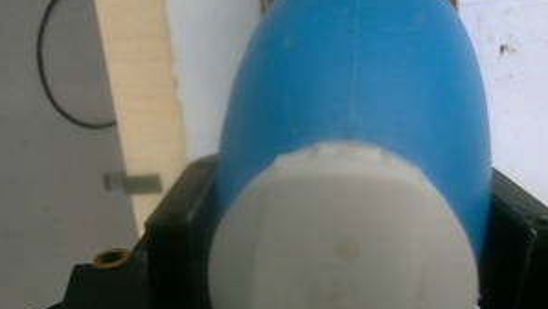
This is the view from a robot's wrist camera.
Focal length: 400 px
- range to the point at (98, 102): 1.19 metres.
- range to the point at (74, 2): 1.15 metres.
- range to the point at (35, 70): 1.21 metres.
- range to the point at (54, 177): 1.27 metres.
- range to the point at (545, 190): 0.36 metres.
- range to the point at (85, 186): 1.26 metres.
